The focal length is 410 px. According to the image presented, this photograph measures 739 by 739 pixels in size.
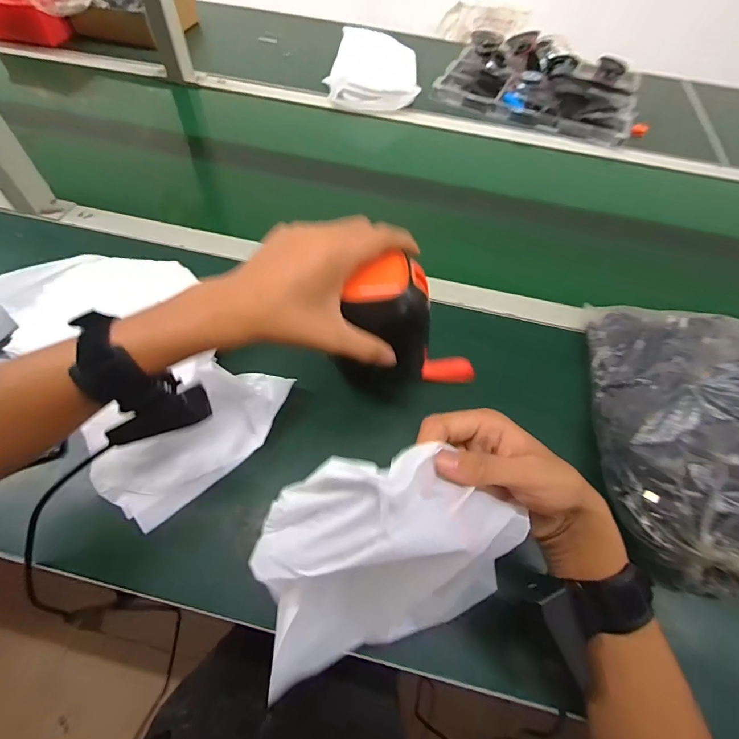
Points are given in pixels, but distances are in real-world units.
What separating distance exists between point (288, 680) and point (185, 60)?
1050mm

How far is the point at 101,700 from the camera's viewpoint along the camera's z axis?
37.66 inches

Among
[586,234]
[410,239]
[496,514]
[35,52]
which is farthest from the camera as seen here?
[35,52]

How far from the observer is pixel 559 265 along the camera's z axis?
68.7 cm

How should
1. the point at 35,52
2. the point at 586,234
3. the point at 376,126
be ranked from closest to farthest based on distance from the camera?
1. the point at 586,234
2. the point at 376,126
3. the point at 35,52

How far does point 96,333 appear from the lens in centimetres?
26.8

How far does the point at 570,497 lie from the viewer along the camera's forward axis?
262 mm

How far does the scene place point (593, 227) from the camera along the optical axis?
0.639m

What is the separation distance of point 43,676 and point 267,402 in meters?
1.058

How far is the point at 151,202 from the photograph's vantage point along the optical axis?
981mm

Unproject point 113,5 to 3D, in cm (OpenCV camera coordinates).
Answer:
(-55.8, -79.3, 88.7)

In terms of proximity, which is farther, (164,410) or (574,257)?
(574,257)

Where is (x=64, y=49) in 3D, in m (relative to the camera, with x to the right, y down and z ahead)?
(-0.701, -0.737, 0.937)

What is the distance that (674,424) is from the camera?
1.211 feet

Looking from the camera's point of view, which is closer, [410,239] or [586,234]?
[410,239]

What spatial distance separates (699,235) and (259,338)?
1.876ft

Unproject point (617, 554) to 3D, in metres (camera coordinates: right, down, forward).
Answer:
(0.173, 0.129, 0.285)

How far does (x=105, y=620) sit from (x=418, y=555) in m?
1.160

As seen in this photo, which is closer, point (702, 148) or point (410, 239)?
point (410, 239)

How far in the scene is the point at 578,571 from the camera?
29.0 cm

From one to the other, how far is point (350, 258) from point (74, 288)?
0.387 m

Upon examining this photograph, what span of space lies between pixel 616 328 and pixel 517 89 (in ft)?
2.269

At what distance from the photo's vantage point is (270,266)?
28.4 cm
